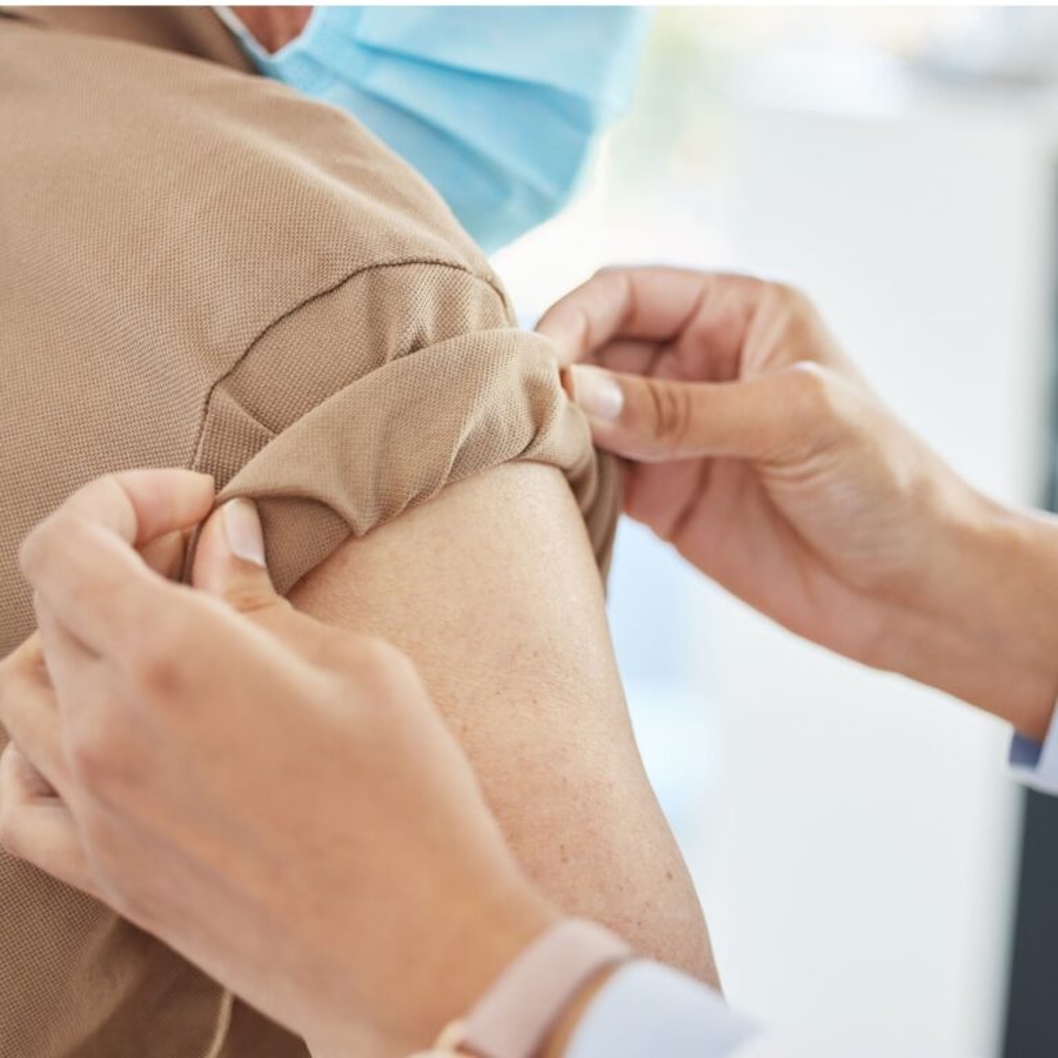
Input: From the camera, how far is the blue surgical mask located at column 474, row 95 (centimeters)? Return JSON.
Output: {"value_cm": 60.7}
